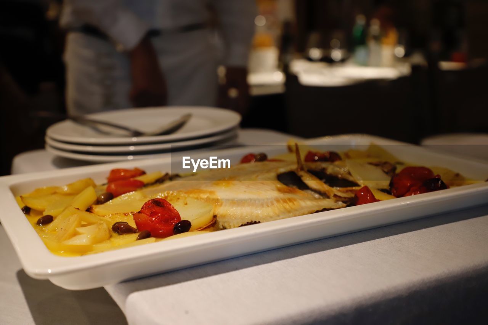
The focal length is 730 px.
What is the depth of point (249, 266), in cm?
62.9
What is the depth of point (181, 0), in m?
1.355
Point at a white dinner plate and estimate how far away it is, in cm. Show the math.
Position in the image: (148, 124)
Edge pixels: (45, 133), (239, 118)
Span in the image = sqrt((239 - 45)^2 + (133 - 118)^2) = 195 px
True span: about 27.8 cm
Depth = focal length * true span / span in the image = 730 * 27.8 / 195 = 104.1 cm
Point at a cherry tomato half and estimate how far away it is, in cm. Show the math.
Position in the image: (157, 217)
Edge pixels: (133, 216), (181, 219)
Span in the image = sqrt((181 - 133)^2 + (219 - 216)^2) = 48 px
True span: about 4.3 cm
Depth = focal length * true span / span in the image = 730 * 4.3 / 48 = 65.4 cm
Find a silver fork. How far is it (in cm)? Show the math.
Position in the image: (134, 132)
Edge pixels: (67, 117), (182, 126)
Span in the image = sqrt((182 - 67)^2 + (126 - 117)^2) = 115 px
True span: about 15.4 cm
Depth = focal length * true span / span in the image = 730 * 15.4 / 115 = 97.8 cm
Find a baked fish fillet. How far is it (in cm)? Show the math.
Position in the image: (246, 194)
Edge pixels: (142, 189), (344, 204)
Span in the image = sqrt((344 - 142)^2 + (204 - 189)^2) = 203 px
True span: about 19.8 cm
Depth = focal length * true span / span in the image = 730 * 19.8 / 203 = 71.2 cm
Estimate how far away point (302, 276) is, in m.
0.615
